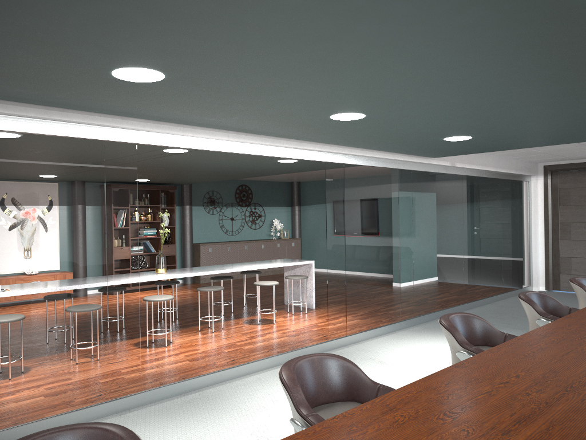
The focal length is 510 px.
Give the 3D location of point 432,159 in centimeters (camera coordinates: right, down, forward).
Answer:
(173, -75, 630)

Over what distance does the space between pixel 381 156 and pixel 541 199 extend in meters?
4.57

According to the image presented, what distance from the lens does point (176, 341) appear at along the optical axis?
5.53 metres

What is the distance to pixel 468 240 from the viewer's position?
713 centimetres

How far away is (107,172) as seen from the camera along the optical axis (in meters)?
3.49

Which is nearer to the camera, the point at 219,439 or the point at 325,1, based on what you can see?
the point at 325,1

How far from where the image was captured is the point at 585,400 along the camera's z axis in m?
1.68

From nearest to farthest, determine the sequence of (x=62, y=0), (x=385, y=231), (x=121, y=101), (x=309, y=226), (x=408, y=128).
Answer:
(x=62, y=0) < (x=121, y=101) < (x=408, y=128) < (x=385, y=231) < (x=309, y=226)

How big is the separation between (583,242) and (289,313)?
16.6 feet

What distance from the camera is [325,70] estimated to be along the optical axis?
8.02 feet

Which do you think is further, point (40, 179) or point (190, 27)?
point (40, 179)

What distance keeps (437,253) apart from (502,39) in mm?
4742

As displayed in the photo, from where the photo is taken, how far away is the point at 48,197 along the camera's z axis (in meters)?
3.21

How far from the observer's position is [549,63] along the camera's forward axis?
2385 mm

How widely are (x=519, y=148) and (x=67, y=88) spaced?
4.56 m

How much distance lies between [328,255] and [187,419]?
2.23m

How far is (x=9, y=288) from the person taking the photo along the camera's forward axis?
3053 mm

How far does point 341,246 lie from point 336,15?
11.8 ft

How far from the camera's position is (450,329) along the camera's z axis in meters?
2.70

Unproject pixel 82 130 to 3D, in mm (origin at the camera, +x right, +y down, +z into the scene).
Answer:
(-1388, -591, 3350)

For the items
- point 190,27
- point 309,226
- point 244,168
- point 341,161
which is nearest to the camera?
point 190,27

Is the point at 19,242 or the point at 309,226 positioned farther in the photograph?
the point at 309,226

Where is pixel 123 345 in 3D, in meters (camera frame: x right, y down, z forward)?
(-1.19, 0.88, 3.56)
